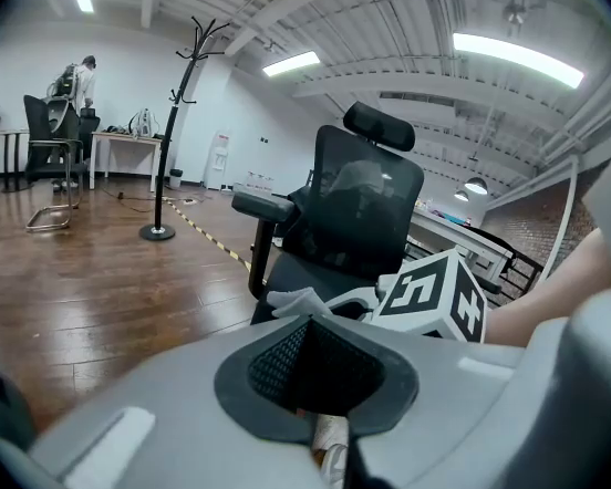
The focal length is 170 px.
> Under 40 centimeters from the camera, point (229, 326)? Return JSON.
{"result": false}
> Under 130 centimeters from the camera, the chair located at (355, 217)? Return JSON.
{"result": true}
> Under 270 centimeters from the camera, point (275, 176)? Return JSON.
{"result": false}
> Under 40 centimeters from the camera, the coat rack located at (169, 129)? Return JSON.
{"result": false}
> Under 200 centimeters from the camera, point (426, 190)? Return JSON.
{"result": false}
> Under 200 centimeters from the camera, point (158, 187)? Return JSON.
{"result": true}
